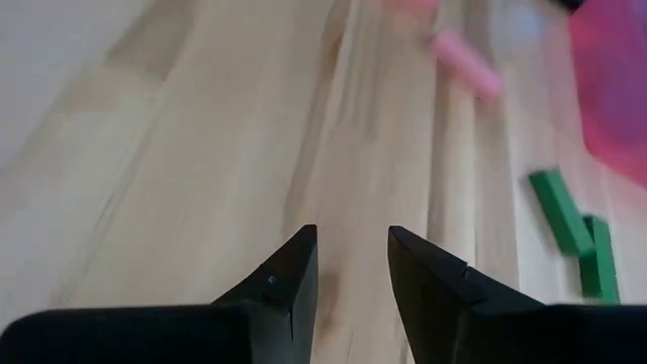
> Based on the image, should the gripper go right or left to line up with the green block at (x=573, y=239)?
right
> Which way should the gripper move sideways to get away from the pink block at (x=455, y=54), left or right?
left
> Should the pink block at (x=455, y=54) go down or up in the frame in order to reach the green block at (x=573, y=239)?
down
